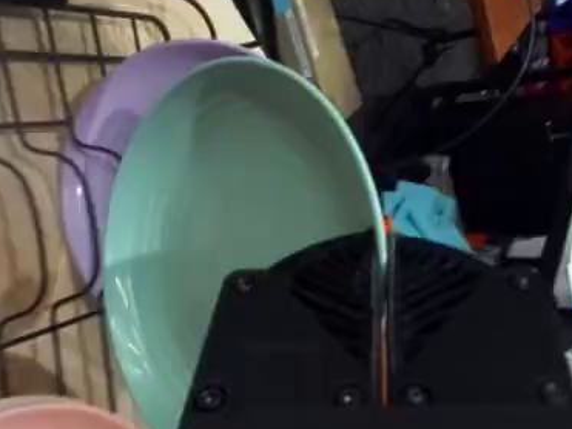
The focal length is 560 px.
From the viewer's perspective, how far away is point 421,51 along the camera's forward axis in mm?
2876

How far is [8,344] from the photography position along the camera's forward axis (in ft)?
1.026

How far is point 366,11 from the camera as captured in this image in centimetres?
245.8

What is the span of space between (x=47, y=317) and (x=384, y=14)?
2540mm

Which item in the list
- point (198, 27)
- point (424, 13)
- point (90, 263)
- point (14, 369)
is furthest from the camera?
point (424, 13)

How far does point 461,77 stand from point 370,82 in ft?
3.756

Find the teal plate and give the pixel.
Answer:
(232, 222)

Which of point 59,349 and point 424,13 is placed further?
point 424,13

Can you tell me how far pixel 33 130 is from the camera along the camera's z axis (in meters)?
0.337

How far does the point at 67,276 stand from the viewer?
1.141 ft

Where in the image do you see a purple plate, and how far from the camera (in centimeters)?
(108, 131), 33.5 centimeters

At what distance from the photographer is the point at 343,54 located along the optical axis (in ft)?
6.848

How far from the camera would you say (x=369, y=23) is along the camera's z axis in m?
2.397

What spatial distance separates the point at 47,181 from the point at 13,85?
0.054 metres

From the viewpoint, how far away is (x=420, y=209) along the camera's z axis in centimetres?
207.2

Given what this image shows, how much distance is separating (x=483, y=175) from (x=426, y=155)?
0.276m

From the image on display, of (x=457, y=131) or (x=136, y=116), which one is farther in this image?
(x=457, y=131)

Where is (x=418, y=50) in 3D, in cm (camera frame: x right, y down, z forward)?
(69.1, -86.2, 286.5)

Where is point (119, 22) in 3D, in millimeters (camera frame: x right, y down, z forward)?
(-105, -123, 379)
